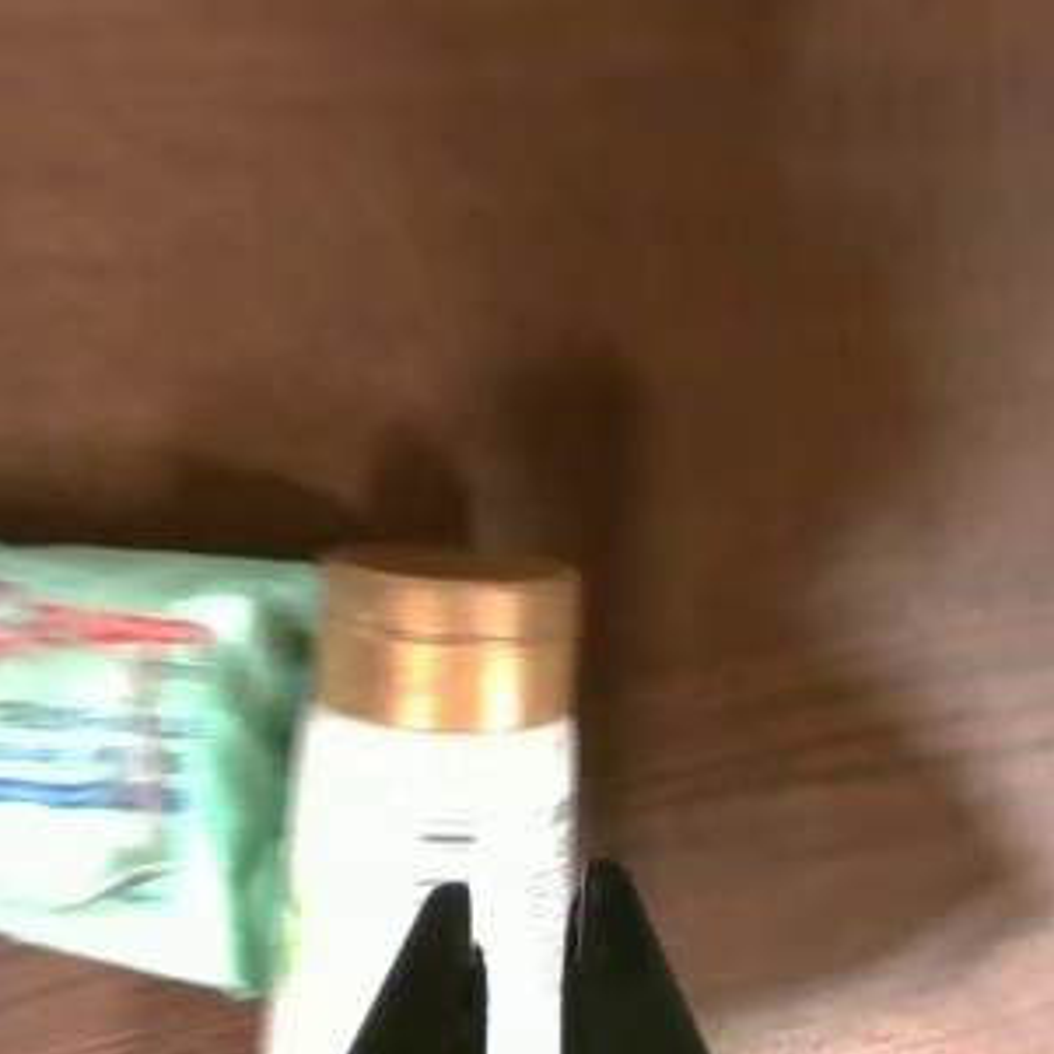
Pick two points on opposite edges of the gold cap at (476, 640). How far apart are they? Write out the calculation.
Actual span ≈ 4.3 cm
Edge pixels: (324, 634), (572, 645)
Apparent span = sqrt((572 - 324)^2 + (645 - 634)^2) = 248 px
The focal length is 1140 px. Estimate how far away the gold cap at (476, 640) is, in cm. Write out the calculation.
Depth = focal length * actual span / apparent span = 1140 * 4.3 / 248 = 19.8 cm
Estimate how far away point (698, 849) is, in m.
0.259
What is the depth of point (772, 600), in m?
0.257
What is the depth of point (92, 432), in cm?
21.7
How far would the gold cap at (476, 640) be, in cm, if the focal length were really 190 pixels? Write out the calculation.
Depth = focal length * actual span / apparent span = 190 * 4.3 / 248 = 3.3 cm
